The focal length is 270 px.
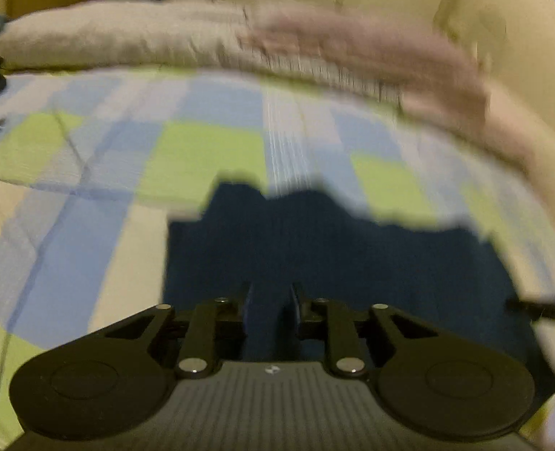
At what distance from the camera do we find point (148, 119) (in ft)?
1.195

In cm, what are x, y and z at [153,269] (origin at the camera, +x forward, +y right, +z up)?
(21.6, -10.7, -3.9)

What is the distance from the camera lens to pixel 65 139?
290 mm

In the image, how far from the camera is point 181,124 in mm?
375

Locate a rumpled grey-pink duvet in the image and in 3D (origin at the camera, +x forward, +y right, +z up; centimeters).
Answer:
(349,54), at (52.4, 16.9, 39.9)

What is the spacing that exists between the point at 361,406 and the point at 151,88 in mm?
554

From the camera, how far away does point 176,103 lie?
1.346 ft

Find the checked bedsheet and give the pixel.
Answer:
(209, 151)

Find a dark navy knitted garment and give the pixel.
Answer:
[331,252]

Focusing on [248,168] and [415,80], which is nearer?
[248,168]

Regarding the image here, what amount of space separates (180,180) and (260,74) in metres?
0.357

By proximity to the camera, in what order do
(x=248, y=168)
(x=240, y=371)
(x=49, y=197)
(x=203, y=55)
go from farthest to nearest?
(x=203, y=55), (x=248, y=168), (x=49, y=197), (x=240, y=371)

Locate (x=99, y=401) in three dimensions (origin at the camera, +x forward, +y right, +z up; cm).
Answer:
(4.0, -3.9, -3.9)

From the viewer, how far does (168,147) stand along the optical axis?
0.332m

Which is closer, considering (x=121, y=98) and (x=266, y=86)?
(x=121, y=98)

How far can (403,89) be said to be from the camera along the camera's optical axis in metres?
0.558

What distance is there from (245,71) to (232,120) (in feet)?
0.567

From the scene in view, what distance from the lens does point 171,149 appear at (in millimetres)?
329

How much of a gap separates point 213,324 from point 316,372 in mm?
39

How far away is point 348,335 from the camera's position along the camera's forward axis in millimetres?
76
